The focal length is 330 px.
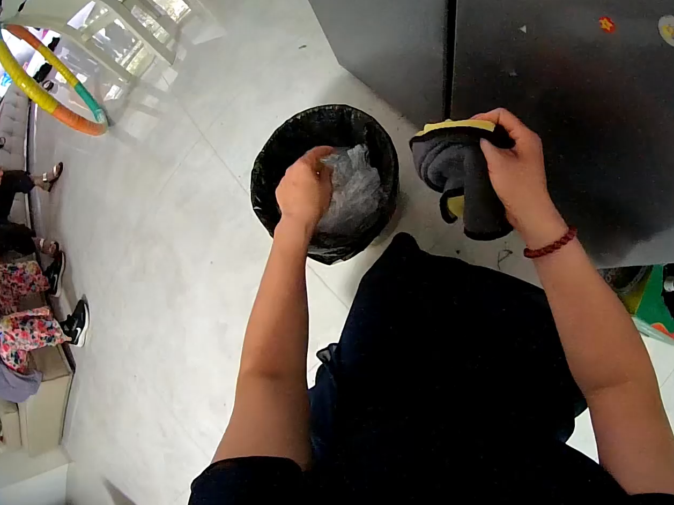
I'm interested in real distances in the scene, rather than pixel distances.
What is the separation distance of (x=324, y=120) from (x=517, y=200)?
0.403 metres

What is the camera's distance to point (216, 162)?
0.971 meters

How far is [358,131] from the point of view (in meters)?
0.560

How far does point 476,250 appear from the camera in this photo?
2.422 feet

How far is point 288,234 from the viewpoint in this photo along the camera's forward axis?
0.412 meters

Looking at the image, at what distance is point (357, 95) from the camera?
0.835 meters

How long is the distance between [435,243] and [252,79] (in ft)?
2.669

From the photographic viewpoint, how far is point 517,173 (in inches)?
10.45

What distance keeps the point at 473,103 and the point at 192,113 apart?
995 millimetres

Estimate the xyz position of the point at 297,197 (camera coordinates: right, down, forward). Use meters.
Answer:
(-0.054, -0.071, 0.431)

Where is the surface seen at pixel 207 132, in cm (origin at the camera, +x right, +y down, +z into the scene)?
(-45.7, -39.3, 101.2)

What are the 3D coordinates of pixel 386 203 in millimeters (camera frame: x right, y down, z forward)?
(79, -79, 525)

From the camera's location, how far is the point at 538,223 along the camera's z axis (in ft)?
0.870

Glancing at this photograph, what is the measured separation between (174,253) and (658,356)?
61.07 inches

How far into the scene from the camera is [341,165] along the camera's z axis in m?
0.605

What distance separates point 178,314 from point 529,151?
1076mm

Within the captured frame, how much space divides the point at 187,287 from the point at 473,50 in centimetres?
100.0

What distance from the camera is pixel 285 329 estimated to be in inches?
14.77
